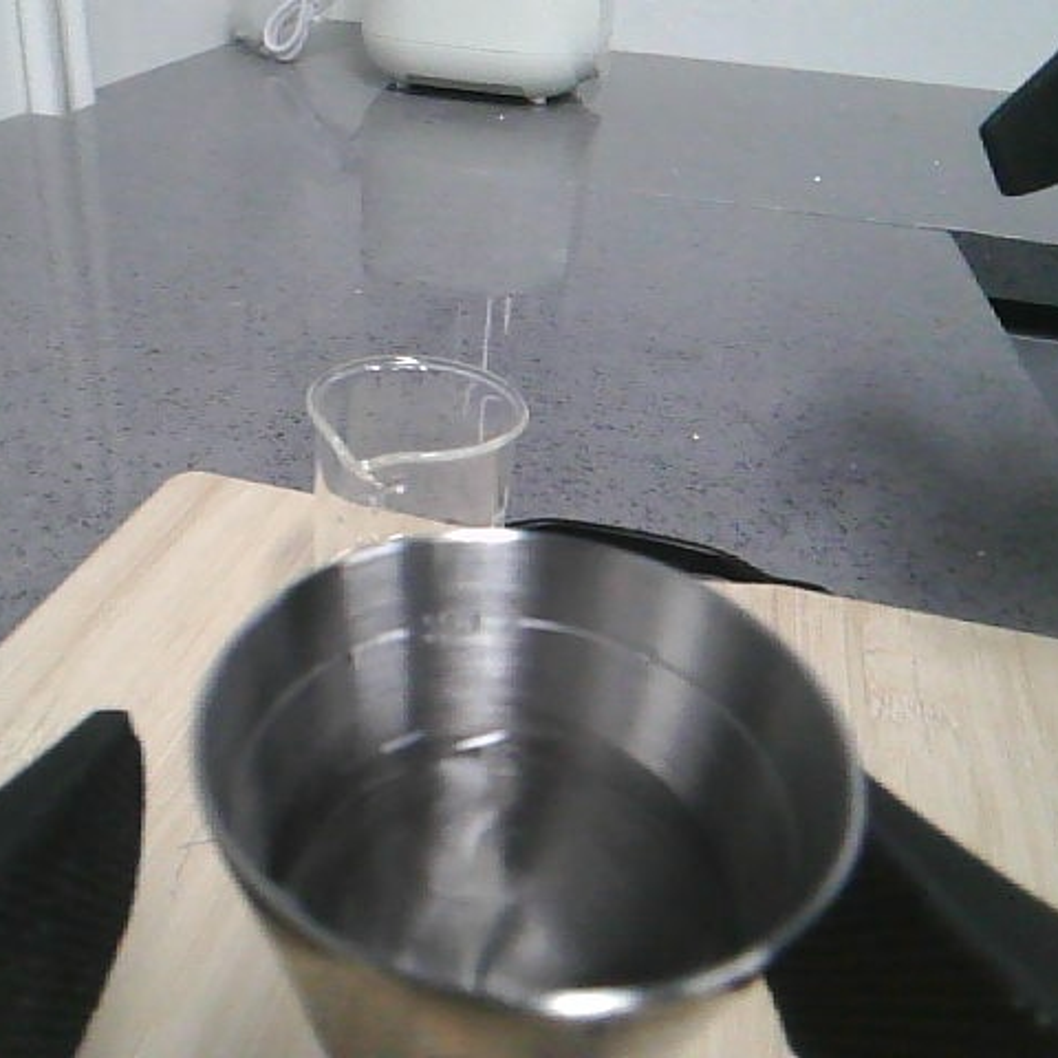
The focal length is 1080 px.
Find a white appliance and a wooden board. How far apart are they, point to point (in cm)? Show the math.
White appliance: at (532, 49), depth ≈ 88.6 cm
Wooden board: at (1017, 737), depth ≈ 25.2 cm
Difference across the image ≈ 41.6 cm
Depth difference = 88.6 − 25.2 = 63.4 cm
Distance = √(difference across the image² + depth difference²) = √(41.6² + 63.4²) = 75.8 cm
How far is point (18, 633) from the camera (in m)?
0.26
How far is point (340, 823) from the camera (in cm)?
9.1
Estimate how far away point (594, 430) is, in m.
0.41
